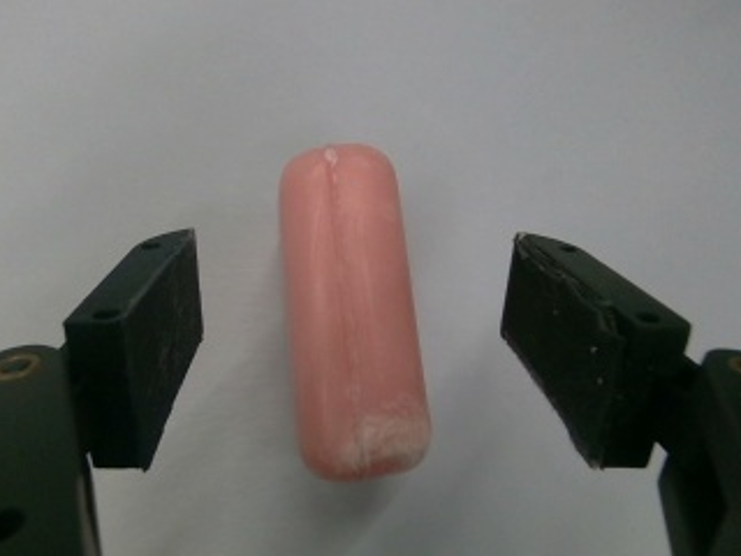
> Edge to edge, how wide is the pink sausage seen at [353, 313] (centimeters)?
2.8 centimetres
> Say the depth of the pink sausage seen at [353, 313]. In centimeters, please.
11.0 centimetres
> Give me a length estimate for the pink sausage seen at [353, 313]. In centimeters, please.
7.6 centimetres
